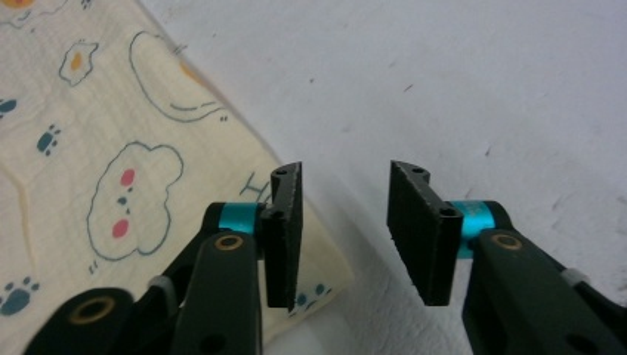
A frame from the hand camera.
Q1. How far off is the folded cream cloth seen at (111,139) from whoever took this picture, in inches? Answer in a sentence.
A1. It's roughly 6.4 inches from the lens.

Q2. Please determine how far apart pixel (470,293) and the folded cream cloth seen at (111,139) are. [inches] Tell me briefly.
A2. Roughly 6.7 inches.

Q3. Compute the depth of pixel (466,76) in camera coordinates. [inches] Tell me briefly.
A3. About 5.3 inches from the camera.

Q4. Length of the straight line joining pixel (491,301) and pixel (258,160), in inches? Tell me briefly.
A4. Straight line: 4.0 inches.

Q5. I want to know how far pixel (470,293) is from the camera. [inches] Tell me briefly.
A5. Close to 2.7 inches.

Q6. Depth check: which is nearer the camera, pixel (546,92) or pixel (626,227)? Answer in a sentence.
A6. Pixel (626,227) is closest.

